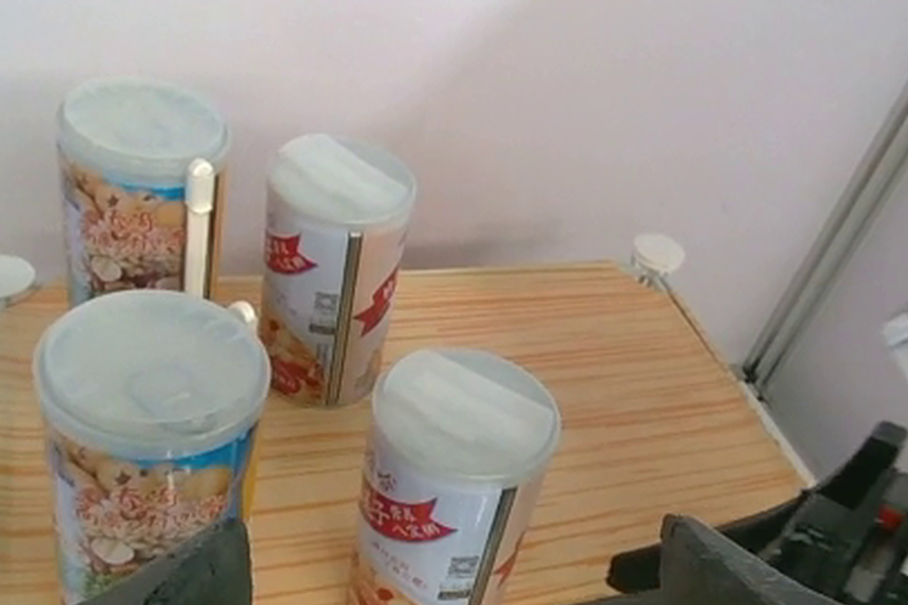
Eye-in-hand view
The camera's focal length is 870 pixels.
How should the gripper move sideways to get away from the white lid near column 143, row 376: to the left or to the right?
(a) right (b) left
(a) right
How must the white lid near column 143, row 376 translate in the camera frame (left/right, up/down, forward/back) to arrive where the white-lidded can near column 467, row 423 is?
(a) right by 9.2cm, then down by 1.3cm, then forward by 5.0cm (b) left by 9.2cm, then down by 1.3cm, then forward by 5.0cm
(a) right by 9.2cm, then down by 1.3cm, then forward by 5.0cm
